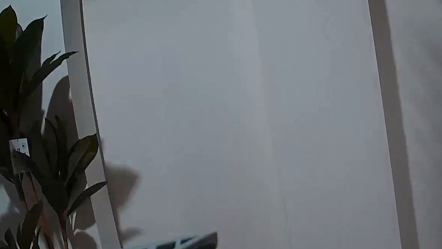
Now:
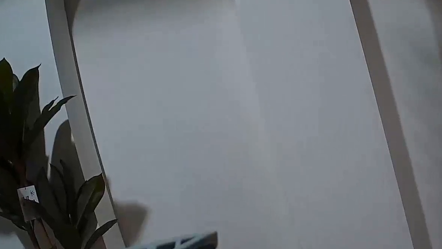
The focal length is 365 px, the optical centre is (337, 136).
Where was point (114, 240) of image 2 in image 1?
[102, 203]
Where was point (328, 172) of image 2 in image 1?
[325, 159]
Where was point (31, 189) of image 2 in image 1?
[23, 142]
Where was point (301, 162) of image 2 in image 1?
[298, 145]
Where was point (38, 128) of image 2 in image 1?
[37, 80]
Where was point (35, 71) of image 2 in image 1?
[40, 22]
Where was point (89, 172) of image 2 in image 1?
[83, 131]
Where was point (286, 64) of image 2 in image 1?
[295, 44]
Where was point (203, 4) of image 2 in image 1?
out of view
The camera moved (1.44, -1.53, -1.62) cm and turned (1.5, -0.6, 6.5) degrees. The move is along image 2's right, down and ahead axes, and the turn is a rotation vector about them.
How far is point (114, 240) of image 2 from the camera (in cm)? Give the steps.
Same point in image 1: (102, 203)
Lens distortion: too large to triangulate
Depth: about 153.7 cm
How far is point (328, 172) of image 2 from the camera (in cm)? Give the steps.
Same point in image 1: (325, 159)
Lens distortion: small
With the camera's turn undone = (325, 159) rotated by (-1.5, 0.6, -6.5) degrees = (332, 170)
Parallax in x = 332 - 328 = 4 px, too small to triangulate
Depth: about 162.5 cm
